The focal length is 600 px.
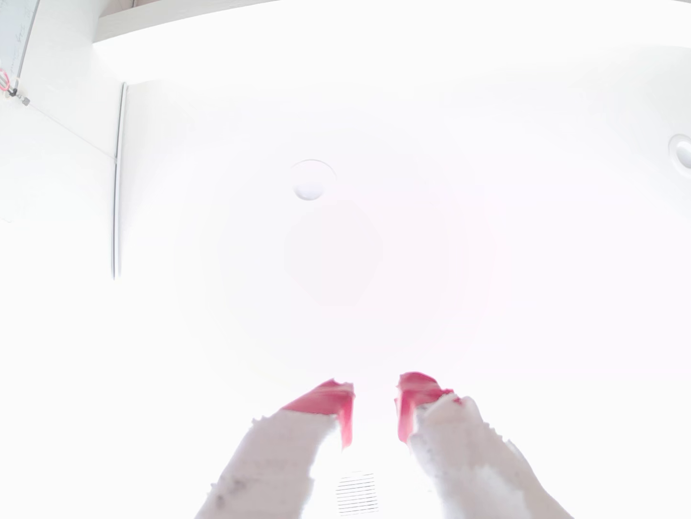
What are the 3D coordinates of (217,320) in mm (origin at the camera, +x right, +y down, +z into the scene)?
(-77, 36, 347)

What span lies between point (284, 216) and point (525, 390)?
0.580 ft

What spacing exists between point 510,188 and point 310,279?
12.9cm

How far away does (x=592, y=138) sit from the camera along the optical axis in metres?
0.334

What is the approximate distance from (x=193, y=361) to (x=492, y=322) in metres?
0.180

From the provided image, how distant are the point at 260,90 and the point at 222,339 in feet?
0.505

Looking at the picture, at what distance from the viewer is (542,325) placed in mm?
333

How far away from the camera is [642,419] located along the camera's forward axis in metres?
0.323

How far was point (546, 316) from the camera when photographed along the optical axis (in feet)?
1.093

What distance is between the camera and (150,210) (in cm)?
35.0

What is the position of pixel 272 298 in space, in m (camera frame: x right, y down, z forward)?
(-0.043, 0.023, 0.345)

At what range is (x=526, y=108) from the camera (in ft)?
1.113

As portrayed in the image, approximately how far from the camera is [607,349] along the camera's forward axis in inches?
12.91

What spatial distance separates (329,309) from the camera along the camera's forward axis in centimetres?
34.3

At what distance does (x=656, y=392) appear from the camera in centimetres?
32.2

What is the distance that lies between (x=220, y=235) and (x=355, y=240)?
3.16 inches

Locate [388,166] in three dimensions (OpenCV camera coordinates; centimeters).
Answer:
(2.5, -5.4, 34.3)

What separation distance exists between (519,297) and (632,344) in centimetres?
8.3
